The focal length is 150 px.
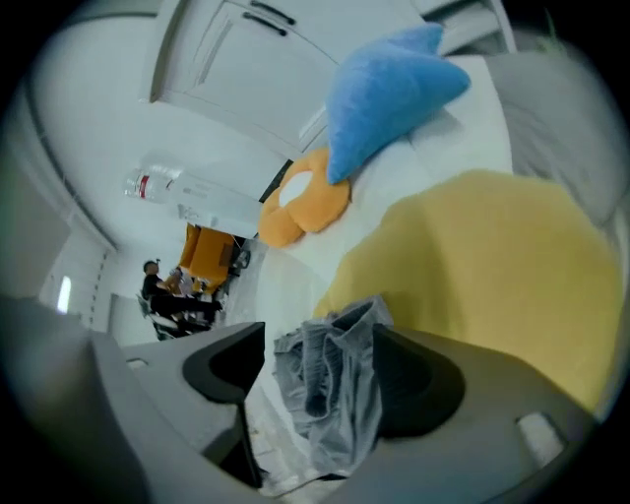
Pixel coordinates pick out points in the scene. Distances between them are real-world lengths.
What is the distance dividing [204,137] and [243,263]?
114.6 cm

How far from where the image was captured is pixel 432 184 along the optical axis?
0.15 metres

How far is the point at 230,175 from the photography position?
1.03m

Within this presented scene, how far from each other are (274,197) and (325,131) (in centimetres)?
27.9

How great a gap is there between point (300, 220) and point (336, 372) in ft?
0.84

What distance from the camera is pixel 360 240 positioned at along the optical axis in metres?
0.23

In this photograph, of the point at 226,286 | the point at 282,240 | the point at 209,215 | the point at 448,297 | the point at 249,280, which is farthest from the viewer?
the point at 226,286

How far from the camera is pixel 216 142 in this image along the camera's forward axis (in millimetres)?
755

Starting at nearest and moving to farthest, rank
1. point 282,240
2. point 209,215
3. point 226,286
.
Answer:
1. point 282,240
2. point 209,215
3. point 226,286

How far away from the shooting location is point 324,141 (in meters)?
0.44

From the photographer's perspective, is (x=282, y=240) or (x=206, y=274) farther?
(x=206, y=274)

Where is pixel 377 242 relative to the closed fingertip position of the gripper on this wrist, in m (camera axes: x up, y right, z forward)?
(0.066, 0.086, 0.074)

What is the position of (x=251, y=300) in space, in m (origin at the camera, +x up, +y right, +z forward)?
(-0.394, -0.519, 1.146)

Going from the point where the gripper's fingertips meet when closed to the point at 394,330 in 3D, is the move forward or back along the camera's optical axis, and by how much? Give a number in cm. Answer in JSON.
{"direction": "back", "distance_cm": 3.5}

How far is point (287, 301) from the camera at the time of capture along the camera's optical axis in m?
0.32

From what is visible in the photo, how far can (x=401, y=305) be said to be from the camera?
5.02 inches

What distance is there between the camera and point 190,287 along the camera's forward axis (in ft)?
8.00

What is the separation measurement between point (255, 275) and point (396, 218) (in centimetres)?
121.5

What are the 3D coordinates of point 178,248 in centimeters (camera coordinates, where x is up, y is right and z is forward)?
(7.7, -239.4, 209.6)

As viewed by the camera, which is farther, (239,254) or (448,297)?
(239,254)

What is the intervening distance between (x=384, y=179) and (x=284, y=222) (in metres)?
0.21

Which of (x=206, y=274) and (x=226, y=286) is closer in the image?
(x=206, y=274)

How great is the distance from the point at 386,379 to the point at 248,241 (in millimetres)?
1768

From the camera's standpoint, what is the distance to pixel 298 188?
1.074 ft

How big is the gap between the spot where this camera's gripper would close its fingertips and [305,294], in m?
0.19

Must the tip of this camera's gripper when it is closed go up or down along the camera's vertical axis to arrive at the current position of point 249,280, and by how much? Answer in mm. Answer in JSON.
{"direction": "down", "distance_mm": 197}

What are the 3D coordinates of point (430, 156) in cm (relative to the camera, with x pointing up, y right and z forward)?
(13.8, 16.5, 15.8)
